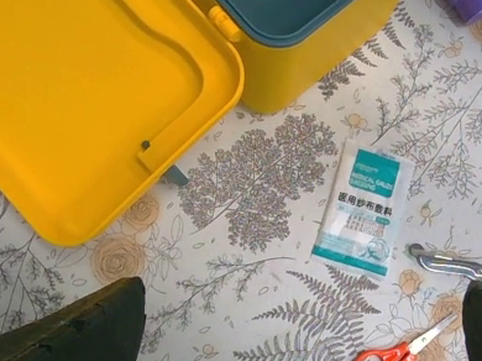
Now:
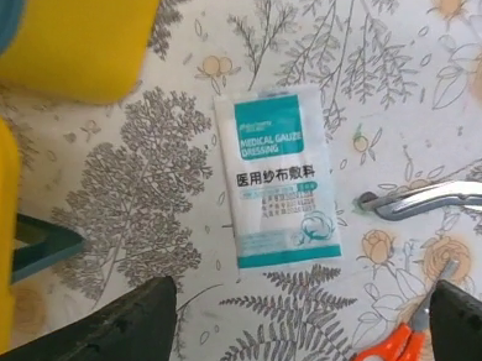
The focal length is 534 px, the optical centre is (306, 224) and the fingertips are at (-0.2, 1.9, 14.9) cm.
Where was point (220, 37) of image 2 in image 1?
[367, 106]
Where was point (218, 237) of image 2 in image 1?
[307, 226]
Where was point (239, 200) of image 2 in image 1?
[333, 209]
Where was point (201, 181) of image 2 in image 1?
[313, 185]
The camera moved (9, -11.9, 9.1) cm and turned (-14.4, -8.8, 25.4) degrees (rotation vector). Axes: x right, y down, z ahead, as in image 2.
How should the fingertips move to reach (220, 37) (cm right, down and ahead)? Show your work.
Match in image 1: (367, 106)
Lens distortion: small
Without the rotation = (367, 106) rotated by (14.4, 8.8, -25.4) degrees = (364, -83)
Shift in x = 364 − 220 = 144 px
Pixels from centre = 364 − 306 = 58 px
Depth = (focal length × move right − pixels from centre × move ahead) ÷ shift = (534 × 9 − 58 × 9.1) ÷ 144 = (4806 − 527.8) ÷ 144 = 4278.2 ÷ 144 = 29.7 cm
Right of the camera = (x − centre x) × depth ÷ focal length = (220 − 306) × 29.7 ÷ 534 = -4.8 cm
Down from the camera = (y − centre y) × depth ÷ focal length = (37 − 224) × 29.7 ÷ 534 = -10.4 cm
Offset = (right, down, depth) − fingertips = (-4.8, -10.4, 29.7) − (-0.2, 1.9, 14.9) = (-4.6, -12.3, 14.8) cm
Would closing now pinch that exact spot? no
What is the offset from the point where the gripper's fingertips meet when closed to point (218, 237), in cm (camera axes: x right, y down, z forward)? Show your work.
Match in image 1: (307, 226)
Lens distortion: small
Without the rotation = (307, 226) rotated by (14.4, 8.8, -25.4) degrees = (359, 73)
Shift in y = 73 − 237 = -164 px
Pixels from centre = 73 − 224 = -151 px
Depth = (focal length × move down − pixels from centre × move ahead) ÷ shift = (534 × (-11.9) − (-151) × 9.1) ÷ (-164) = (-6354.6 − (-1374.1)) ÷ (-164) = -4980.5 ÷ (-164) = 30.4 cm
Right of the camera = (x − centre x) × depth ÷ focal length = (218 − 306) × 30.4 ÷ 534 = -5.0 cm
Down from the camera = (y − centre y) × depth ÷ focal length = (237 − 224) × 30.4 ÷ 534 = 0.7 cm
Offset = (right, down, depth) − fingertips = (-5.0, 0.7, 30.4) − (-0.2, 1.9, 14.9) = (-4.8, -1.2, 15.5) cm
Would closing now pinch that exact spot? no
